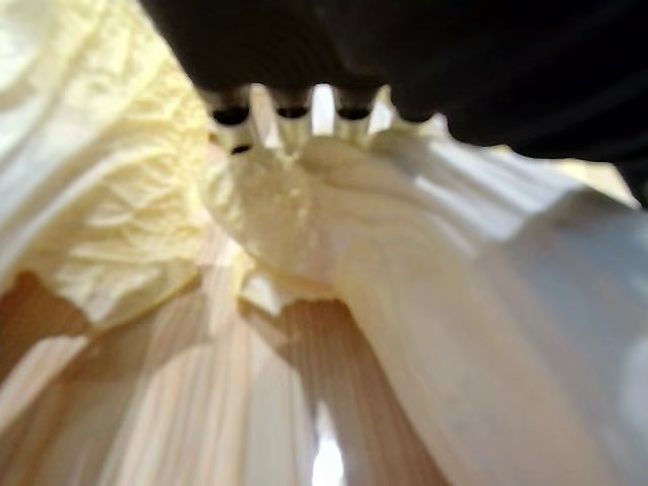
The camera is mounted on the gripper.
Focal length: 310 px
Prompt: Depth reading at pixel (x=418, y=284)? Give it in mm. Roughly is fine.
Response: Approximately 130 millimetres.

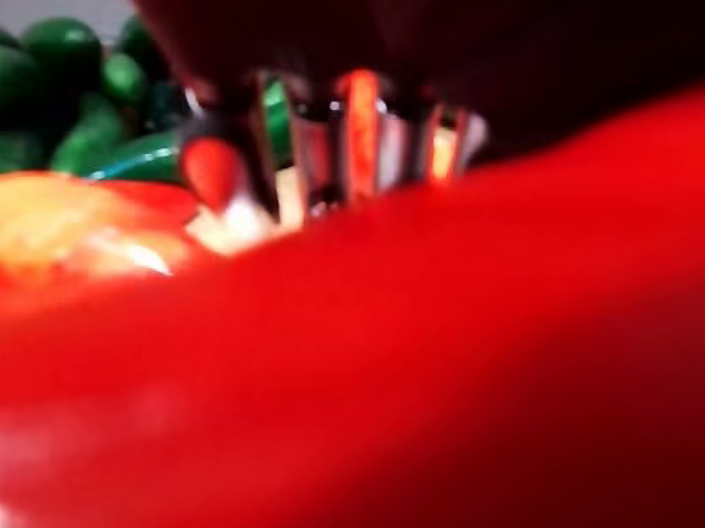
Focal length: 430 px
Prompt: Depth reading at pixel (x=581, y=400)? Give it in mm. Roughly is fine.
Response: Approximately 62 millimetres.

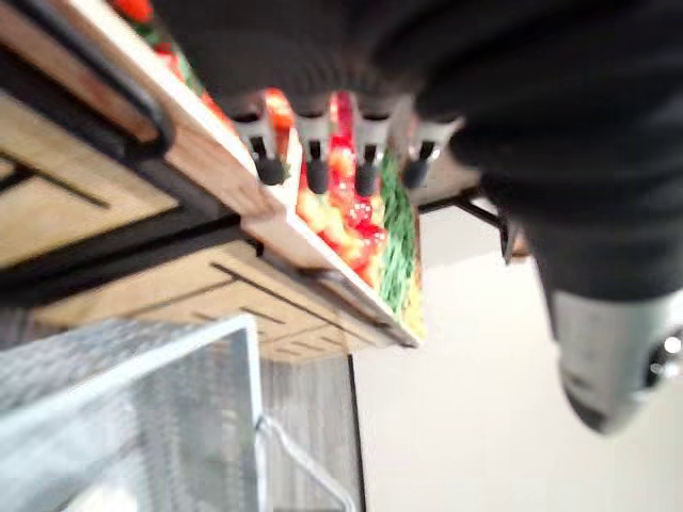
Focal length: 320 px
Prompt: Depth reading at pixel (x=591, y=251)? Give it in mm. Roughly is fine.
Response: Approximately 81 millimetres.

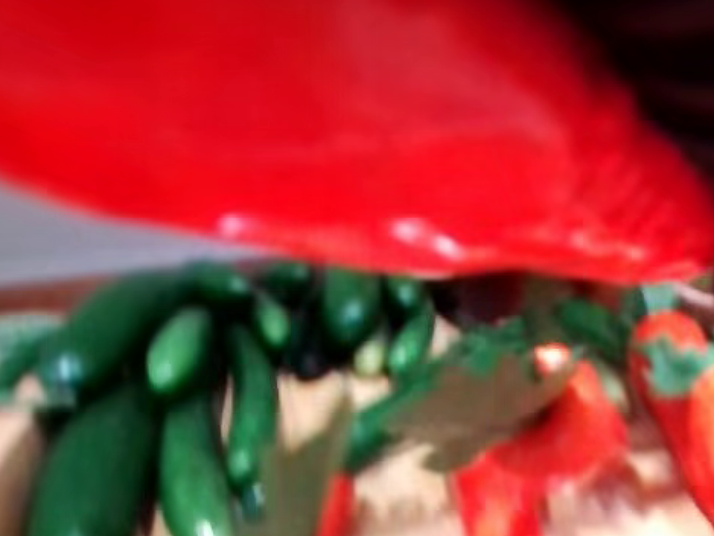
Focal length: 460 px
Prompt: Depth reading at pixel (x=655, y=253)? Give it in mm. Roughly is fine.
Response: Approximately 75 millimetres.

